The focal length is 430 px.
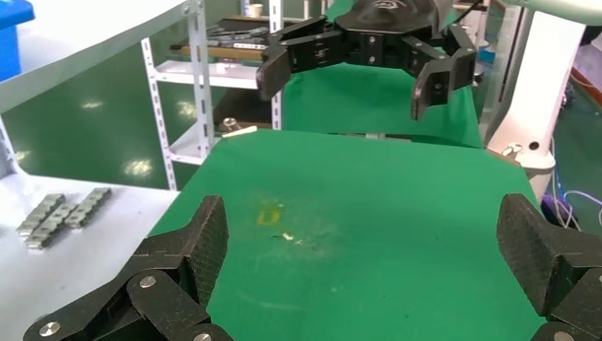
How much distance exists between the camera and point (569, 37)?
1500 millimetres

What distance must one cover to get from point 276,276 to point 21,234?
1.651 feet

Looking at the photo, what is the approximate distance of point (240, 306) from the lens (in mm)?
504

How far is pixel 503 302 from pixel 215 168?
1.630ft

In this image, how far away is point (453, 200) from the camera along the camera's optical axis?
684 millimetres

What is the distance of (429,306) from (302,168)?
0.342 meters

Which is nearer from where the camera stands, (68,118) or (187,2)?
(187,2)

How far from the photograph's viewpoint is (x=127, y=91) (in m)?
3.098

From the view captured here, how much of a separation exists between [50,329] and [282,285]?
1.475ft

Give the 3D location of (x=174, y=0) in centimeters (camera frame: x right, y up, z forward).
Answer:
(-17.4, 23.7, 61.5)

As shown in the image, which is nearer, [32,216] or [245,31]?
[32,216]

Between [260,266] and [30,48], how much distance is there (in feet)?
1.132

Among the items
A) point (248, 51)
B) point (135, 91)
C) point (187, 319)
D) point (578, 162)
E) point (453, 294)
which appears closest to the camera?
point (187, 319)

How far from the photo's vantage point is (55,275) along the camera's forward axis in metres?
0.698

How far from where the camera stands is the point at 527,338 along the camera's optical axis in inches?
18.20

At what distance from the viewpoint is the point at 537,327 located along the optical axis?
47.5 cm

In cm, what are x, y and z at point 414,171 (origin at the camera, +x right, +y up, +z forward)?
(20.4, -0.3, 75.6)

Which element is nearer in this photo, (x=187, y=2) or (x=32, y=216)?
(x=187, y=2)

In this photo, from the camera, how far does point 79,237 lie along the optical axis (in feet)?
2.549

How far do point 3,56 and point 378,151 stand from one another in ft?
1.967

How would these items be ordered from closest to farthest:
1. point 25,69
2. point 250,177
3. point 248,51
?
point 25,69, point 250,177, point 248,51

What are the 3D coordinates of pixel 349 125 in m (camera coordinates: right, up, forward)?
(0.155, 0.141, 1.350)

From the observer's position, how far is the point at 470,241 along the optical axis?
0.599 meters
